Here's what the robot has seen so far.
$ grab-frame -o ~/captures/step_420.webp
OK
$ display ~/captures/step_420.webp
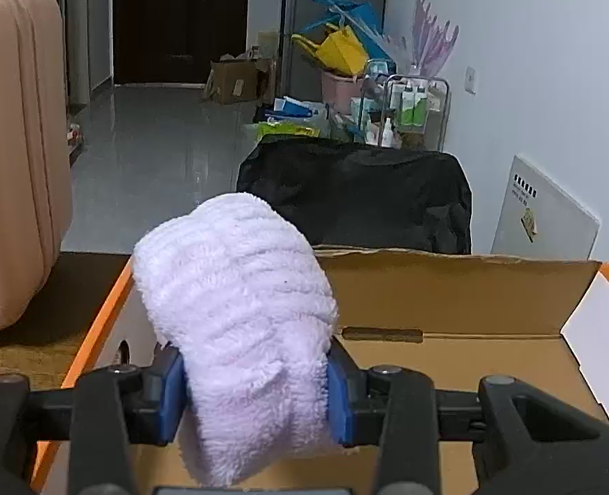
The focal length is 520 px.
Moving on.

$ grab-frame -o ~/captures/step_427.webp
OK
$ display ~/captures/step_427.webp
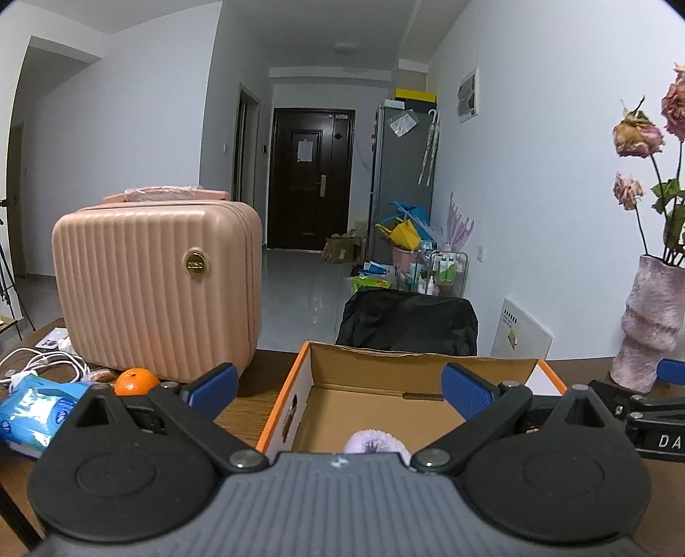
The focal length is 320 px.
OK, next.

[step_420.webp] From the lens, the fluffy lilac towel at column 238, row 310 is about 0.135m away.
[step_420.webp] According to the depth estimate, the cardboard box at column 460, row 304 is 0.354m from the camera.
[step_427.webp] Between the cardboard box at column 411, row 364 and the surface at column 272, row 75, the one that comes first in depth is the cardboard box at column 411, row 364.
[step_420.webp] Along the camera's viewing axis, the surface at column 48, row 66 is 0.309m out.
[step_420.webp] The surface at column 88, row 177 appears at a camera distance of 2.499m.
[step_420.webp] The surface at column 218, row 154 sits 2.917m from the camera.
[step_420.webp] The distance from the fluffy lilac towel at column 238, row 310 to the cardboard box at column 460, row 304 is 0.254m.
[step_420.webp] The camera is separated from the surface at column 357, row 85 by 2.256m.
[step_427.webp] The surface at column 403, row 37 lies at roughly 2.509m from the camera.
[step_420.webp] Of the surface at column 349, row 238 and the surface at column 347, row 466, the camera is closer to the surface at column 347, row 466.
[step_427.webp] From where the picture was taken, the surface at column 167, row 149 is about 2.215m away.
